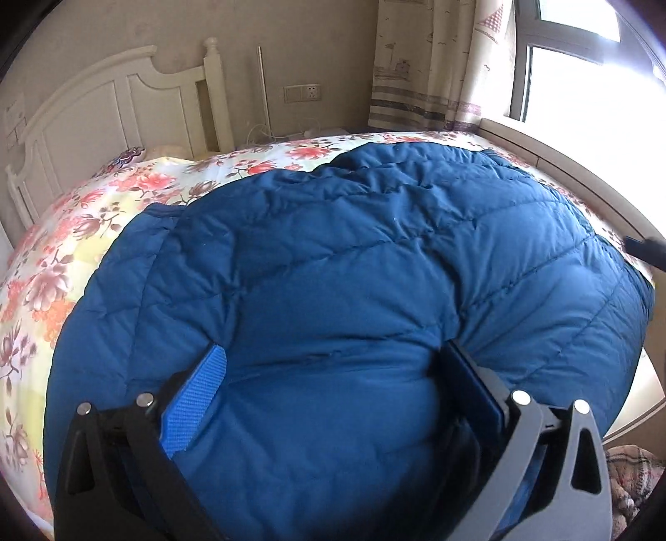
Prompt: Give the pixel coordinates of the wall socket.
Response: (304, 94)

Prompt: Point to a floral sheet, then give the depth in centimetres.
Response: (125, 187), 33 cm

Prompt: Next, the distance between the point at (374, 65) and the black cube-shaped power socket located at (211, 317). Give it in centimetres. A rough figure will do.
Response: no black cube-shaped power socket in view

